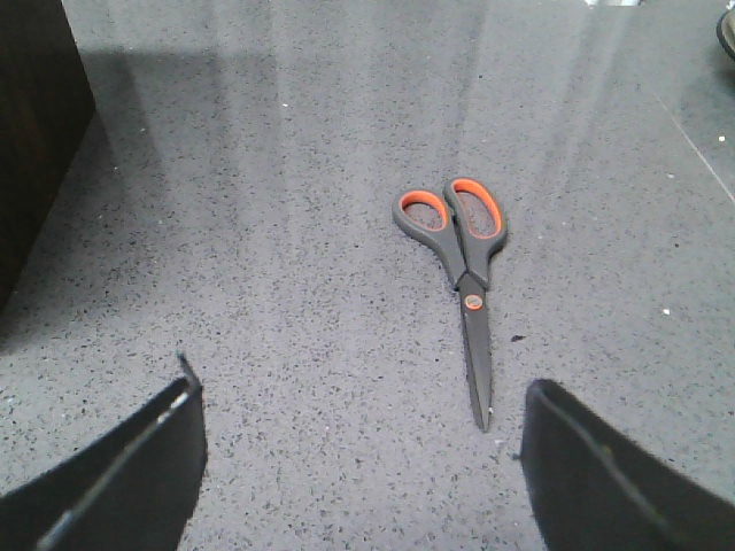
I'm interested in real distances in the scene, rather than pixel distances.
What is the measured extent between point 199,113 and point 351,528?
0.362 meters

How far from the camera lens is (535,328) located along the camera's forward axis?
34.4cm

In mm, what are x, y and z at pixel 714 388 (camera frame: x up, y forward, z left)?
(-71, 321, -194)

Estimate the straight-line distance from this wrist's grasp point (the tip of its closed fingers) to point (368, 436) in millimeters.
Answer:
183

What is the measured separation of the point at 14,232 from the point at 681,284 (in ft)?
1.393

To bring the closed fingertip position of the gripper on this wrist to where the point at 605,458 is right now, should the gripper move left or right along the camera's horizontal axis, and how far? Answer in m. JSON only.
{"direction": "right", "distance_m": 0.034}

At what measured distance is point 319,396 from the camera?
305 mm

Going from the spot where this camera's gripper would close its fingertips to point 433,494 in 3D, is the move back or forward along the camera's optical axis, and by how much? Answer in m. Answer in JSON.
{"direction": "forward", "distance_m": 0.156}

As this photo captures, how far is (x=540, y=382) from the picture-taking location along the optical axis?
11.5cm

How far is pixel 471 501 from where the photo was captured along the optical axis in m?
0.272

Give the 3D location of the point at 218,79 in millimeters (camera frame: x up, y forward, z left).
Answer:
(169, 521, 141)

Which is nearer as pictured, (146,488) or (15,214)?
(146,488)

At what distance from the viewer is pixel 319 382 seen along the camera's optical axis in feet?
1.022

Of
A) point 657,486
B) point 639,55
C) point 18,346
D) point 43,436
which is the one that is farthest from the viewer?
point 639,55

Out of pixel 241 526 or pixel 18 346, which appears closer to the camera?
pixel 241 526

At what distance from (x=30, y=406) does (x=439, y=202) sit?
0.912ft

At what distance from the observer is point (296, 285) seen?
14.11 inches

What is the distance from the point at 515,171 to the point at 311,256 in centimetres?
18.4

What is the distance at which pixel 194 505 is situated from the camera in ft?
0.358

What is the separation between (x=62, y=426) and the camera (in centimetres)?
28.8

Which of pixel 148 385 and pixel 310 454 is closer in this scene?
pixel 310 454

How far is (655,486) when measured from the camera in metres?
0.077

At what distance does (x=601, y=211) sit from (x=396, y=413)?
23.1 cm

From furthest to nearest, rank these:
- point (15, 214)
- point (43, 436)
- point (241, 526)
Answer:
point (15, 214), point (43, 436), point (241, 526)

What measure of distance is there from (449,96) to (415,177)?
0.413 ft

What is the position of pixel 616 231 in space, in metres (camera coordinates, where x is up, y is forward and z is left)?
(0.023, 0.407, -0.176)

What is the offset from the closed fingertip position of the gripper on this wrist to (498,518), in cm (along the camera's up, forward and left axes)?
(-8.8, 15.0, -5.9)
